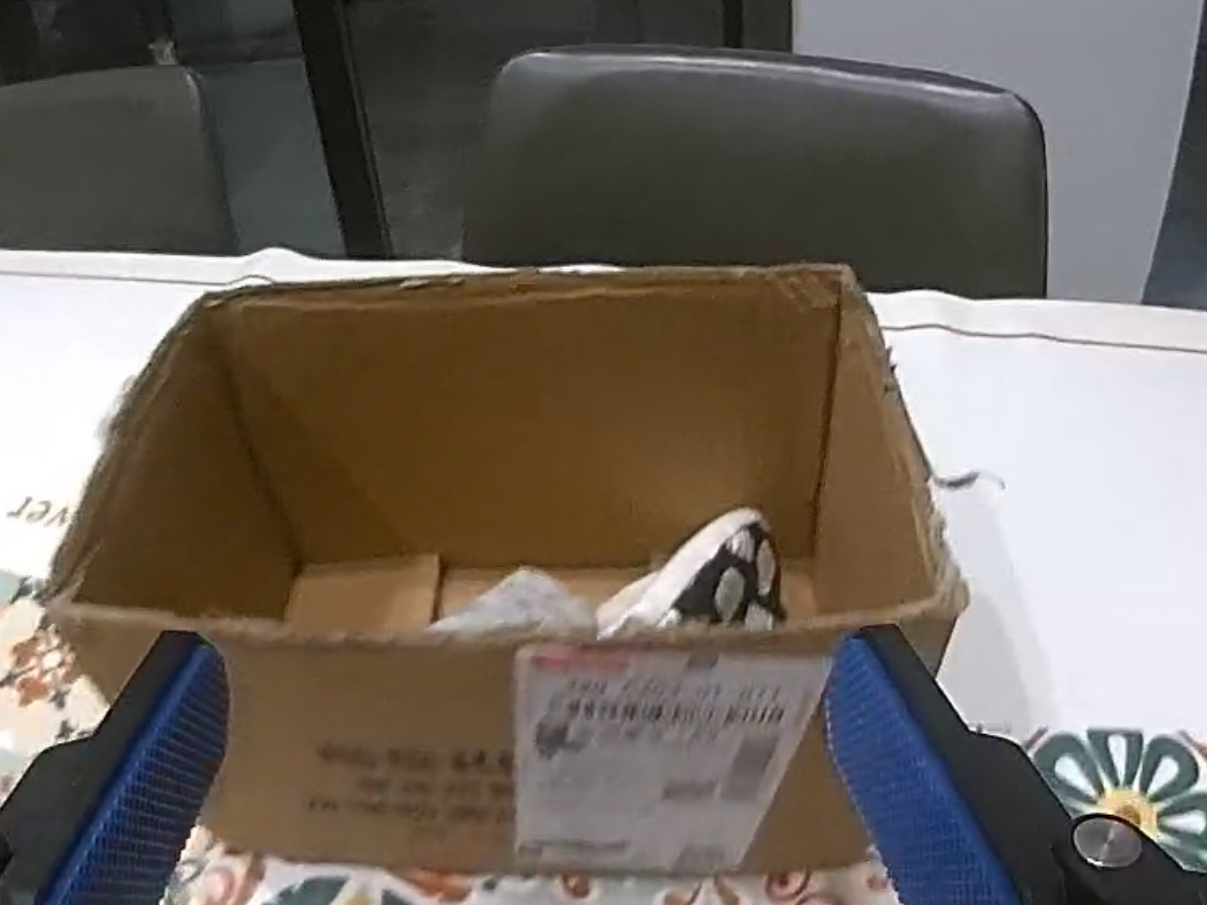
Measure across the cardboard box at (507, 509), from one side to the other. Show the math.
True size ≈ 19.7 cm
Opposite edges: (507, 273), (507, 868)
Apparent size = 868 − 273 = 595 px
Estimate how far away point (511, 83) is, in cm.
63.2
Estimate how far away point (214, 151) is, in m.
0.699
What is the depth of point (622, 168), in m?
0.622
